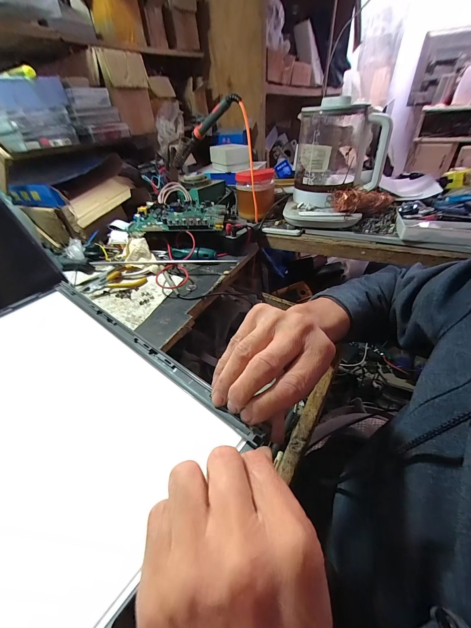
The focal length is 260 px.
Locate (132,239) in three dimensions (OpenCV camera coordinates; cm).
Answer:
(-20.4, -14.7, 52.1)

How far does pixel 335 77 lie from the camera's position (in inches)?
59.28

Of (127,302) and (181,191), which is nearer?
(127,302)

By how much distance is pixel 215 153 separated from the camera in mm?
809

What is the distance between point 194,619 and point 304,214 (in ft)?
1.956

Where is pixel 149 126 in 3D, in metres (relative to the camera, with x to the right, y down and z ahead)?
(-0.226, -0.493, 0.693)

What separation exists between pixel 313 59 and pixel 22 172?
50.52 inches

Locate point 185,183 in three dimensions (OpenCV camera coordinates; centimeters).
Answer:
(-12.7, -33.5, 67.7)

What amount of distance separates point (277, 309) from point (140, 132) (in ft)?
2.353

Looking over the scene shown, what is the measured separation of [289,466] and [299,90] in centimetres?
148.6

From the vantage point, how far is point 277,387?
188mm

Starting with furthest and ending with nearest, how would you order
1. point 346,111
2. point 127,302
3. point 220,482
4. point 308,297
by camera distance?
1. point 308,297
2. point 346,111
3. point 127,302
4. point 220,482

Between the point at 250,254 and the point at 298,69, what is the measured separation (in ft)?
3.425

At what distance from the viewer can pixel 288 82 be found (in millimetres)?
1049

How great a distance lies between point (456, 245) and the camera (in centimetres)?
46.6

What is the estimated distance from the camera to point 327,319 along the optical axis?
29.6 centimetres

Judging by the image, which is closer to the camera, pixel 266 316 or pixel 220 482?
pixel 220 482

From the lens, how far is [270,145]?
1.545 metres

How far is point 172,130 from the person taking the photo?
2.313 feet

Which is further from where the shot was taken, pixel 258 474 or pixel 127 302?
pixel 127 302

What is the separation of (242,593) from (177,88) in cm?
111.2

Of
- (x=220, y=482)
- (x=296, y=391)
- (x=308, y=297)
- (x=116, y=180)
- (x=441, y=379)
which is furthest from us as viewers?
(x=308, y=297)

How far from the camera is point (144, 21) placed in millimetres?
670
